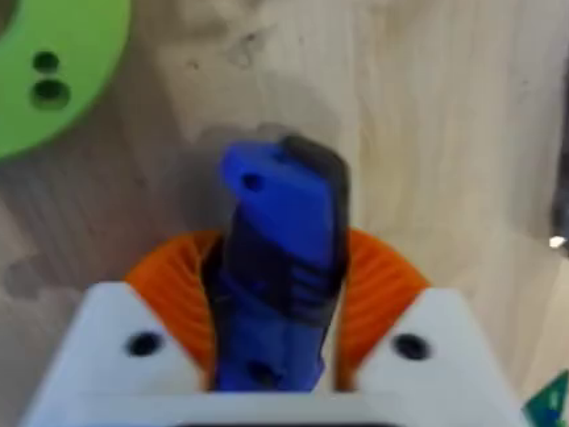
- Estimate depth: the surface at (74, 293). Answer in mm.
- Around 187 mm
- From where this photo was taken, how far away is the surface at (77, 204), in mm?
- Around 165 mm
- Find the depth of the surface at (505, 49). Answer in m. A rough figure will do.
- Around 0.24 m
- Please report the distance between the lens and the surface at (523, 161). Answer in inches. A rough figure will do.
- Around 12 in
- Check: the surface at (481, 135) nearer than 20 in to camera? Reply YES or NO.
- YES
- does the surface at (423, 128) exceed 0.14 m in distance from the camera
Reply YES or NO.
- YES
